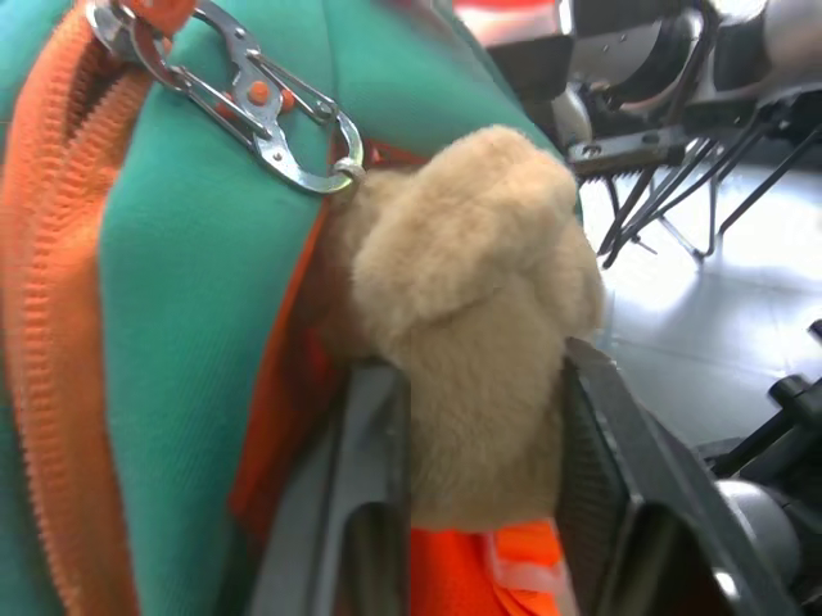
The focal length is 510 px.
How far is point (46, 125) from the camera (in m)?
0.075
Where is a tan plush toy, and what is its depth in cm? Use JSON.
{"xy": [460, 272], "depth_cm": 7.4}
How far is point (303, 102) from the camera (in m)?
0.087
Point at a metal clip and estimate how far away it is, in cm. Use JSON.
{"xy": [252, 125], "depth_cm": 8.1}
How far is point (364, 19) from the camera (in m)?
0.104
